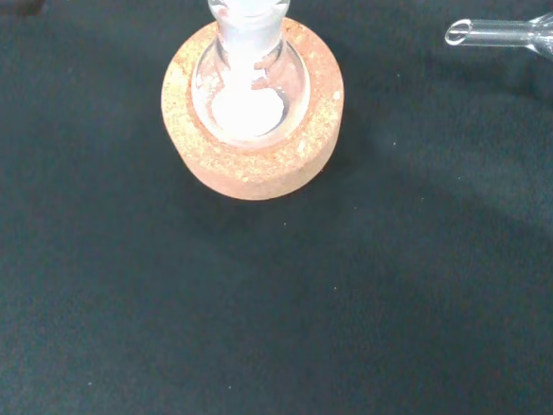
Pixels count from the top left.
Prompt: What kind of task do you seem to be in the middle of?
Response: Handling laboratory glassware

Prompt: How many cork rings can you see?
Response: There is one cork ring in view.

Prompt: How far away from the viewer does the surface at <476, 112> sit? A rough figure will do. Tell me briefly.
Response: Approximately 11 inches.

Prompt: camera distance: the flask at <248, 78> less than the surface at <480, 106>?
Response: Yes.

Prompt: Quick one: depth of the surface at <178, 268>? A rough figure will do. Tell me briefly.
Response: Around 10 inches.

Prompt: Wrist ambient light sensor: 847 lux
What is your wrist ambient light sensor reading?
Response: The wrist ambient light sensor reads 847 lux.

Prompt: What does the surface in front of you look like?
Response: It is a dark, nearly black surface with a few small pale specks.

